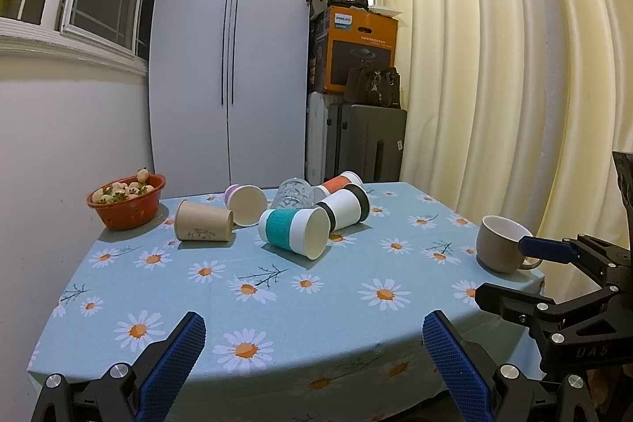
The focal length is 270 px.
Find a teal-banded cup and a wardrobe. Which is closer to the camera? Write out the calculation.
Teal-banded cup: at (301, 231), depth ≈ 36.8 cm
Wardrobe: at (227, 79), depth ≈ 139.2 cm
Depths: 36.8 < 139.2
Closer to the camera: teal-banded cup
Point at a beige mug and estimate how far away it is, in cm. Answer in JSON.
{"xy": [497, 256], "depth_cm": 36.2}
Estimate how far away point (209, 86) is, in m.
1.383
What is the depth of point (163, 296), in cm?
30.8
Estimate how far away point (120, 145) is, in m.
1.026
